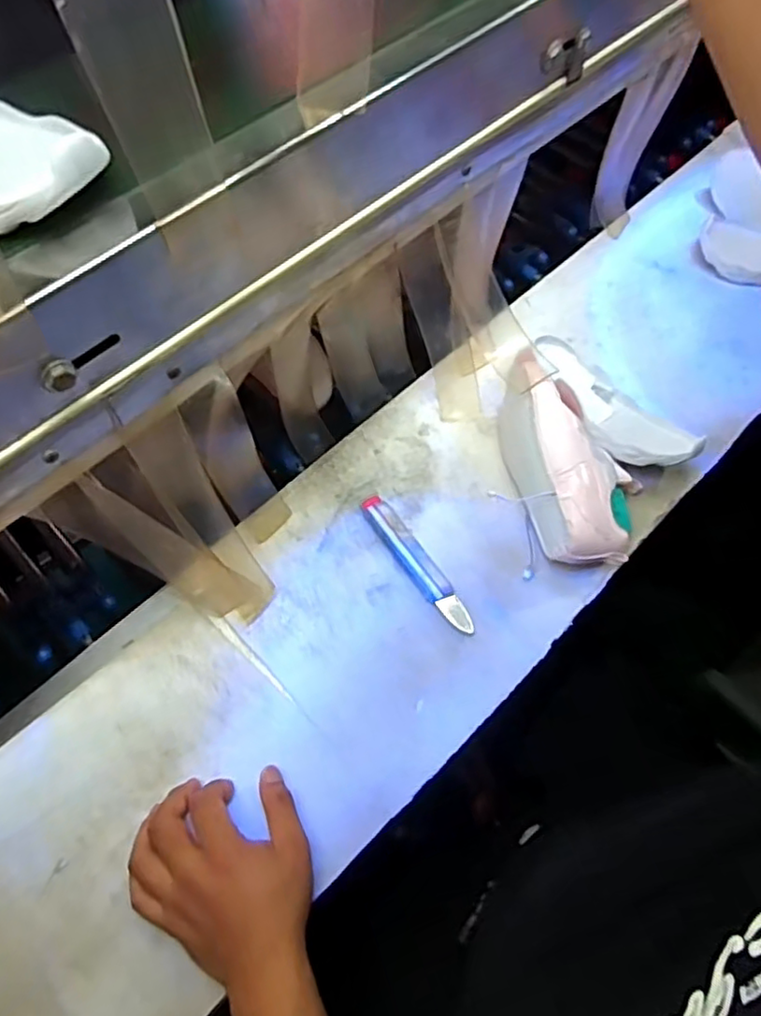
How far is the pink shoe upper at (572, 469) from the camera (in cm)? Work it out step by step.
Opposite edges: (525, 348), (617, 561)
Actual size across the view ≈ 22.9 cm
Apparent size = √((617 - 525)² + (561 - 348)²) = 232 px
Focal length ≈ 630 px
Distance = focal length × actual size / apparent size = 630 × 22.9 / 232 = 62.2 cm
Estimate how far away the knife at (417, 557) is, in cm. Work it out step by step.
Opposite edges: (366, 498), (471, 635)
Actual size across the view ≈ 16.7 cm
Apparent size = √((471 - 366)² + (635 - 498)²) = 173 px
Distance = focal length × actual size / apparent size = 630 × 16.7 / 173 = 60.8 cm
